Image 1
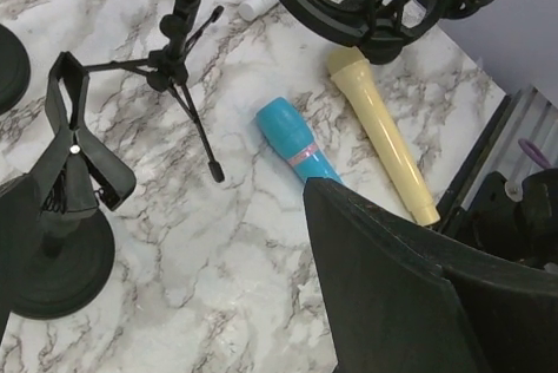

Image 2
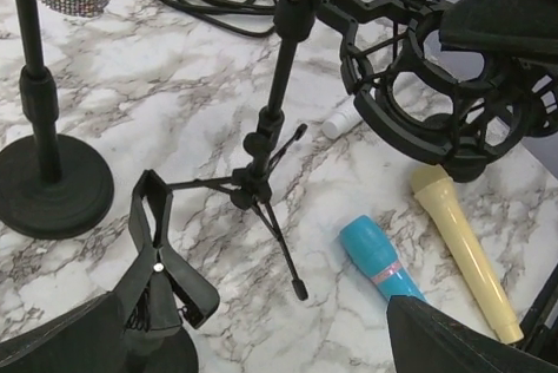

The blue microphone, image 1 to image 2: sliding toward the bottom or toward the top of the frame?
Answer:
toward the bottom
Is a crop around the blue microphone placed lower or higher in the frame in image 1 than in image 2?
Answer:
higher
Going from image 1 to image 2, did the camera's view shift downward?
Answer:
no
